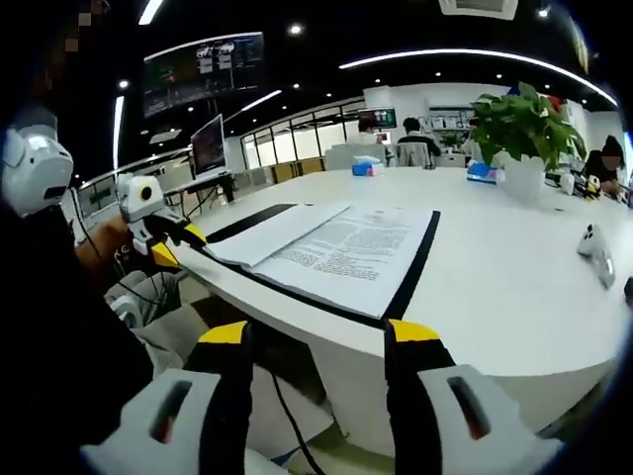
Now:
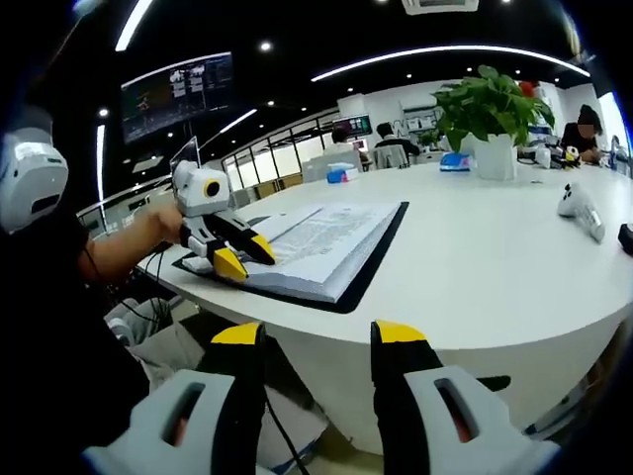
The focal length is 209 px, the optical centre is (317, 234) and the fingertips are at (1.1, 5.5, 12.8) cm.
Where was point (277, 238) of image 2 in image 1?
[308, 234]
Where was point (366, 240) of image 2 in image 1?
[404, 250]
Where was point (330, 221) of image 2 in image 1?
[363, 222]
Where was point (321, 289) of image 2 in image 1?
[361, 301]
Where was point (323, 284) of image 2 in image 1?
[365, 296]
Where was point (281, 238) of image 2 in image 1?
[313, 235]
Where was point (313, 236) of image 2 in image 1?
[346, 236]
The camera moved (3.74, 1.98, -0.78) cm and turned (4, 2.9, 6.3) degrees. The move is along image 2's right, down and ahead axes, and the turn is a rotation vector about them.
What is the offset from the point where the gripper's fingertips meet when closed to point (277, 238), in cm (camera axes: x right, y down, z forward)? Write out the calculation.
In image 1: (308, 234)
Lens distortion: small
Without the rotation = (308, 234) rotated by (-4, -2.9, -6.3) degrees = (298, 250)
Disparity in x = 298 − 277 = 21 px
Pixels from centre = 298 − 317 = -19 px
Depth = (focal length × move right − pixels from centre × move ahead) ÷ disparity = (209 × 3.74 − (-19) × (-0.78)) ÷ 21 = (781.66 − 14.82) ÷ 21 = 766.84 ÷ 21 = 36.5 cm
Right of the camera ≈ -7.1 cm
Down from the camera ≈ 0.8 cm
From the fingertips = (right, down, depth) − fingertips = (-7.1, 0.8, 36.5) − (1.1, 5.5, 12.8) = (-8.2, -4.7, 23.7) cm
Would closing now pinch that exact spot? no
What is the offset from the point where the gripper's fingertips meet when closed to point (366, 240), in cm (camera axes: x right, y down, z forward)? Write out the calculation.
In image 1: (404, 250)
Lens distortion: too large to triangulate
Depth ≈ 26.0 cm
Right of the camera = (x − centre x) × depth ÷ focal length = (366 − 317) × 26.0 ÷ 209 = 6.1 cm
Down from the camera = (y − centre y) × depth ÷ focal length = (240 − 234) × 26.0 ÷ 209 = 0.7 cm
From the fingertips = (right, down, depth) − fingertips = (6.1, 0.7, 26.0) − (1.1, 5.5, 12.8) = (5.0, -4.8, 13.2) cm
Would closing now pinch that exact spot? no
